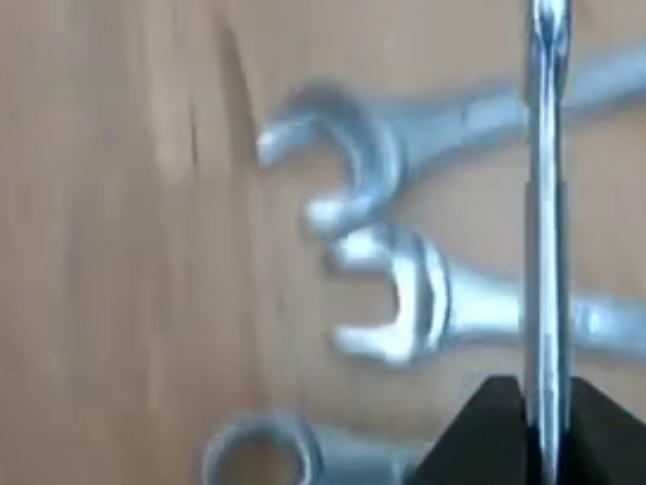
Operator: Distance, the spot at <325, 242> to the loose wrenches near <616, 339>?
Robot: ~58 millimeters
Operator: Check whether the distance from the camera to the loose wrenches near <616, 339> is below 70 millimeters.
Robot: nope
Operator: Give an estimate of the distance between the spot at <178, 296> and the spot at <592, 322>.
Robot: 75 millimeters or so.
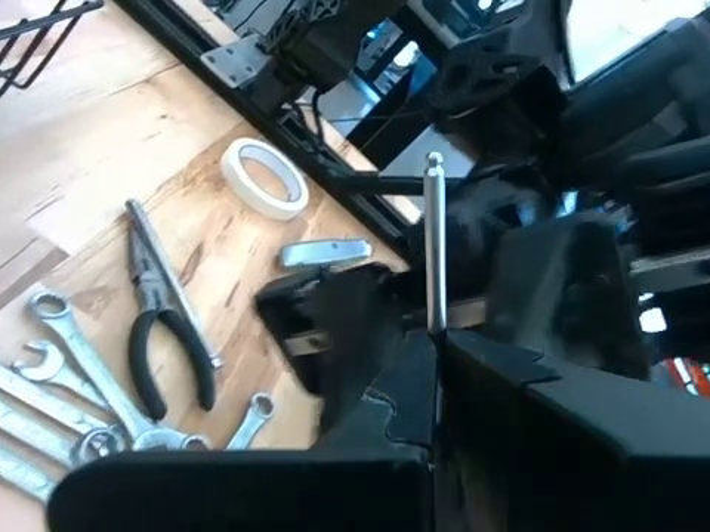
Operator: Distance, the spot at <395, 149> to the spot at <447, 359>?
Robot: ~1098 millimeters
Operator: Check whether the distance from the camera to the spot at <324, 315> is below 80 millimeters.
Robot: nope
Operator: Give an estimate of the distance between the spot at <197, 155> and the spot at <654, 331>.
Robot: 451 millimeters or so.
